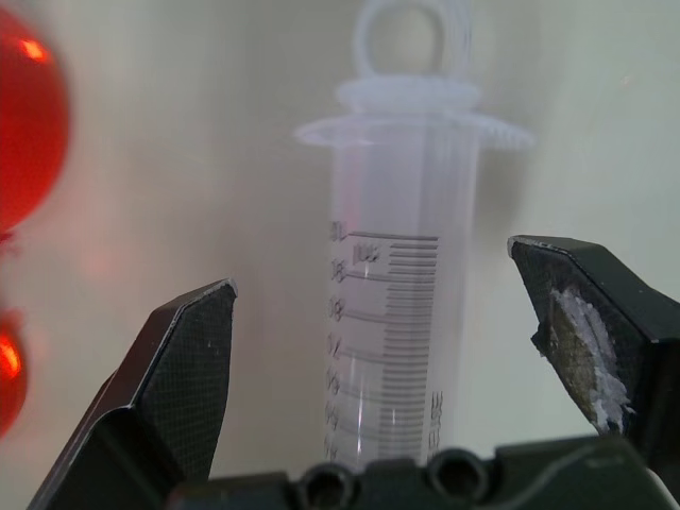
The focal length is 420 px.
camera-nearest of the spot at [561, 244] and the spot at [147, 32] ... the spot at [561, 244]
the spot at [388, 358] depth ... 8.6 cm
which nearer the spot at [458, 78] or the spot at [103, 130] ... the spot at [458, 78]
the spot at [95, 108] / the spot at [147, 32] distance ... 2.8 cm
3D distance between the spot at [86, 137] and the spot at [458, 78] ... 11.1 cm
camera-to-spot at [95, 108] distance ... 12.7 cm
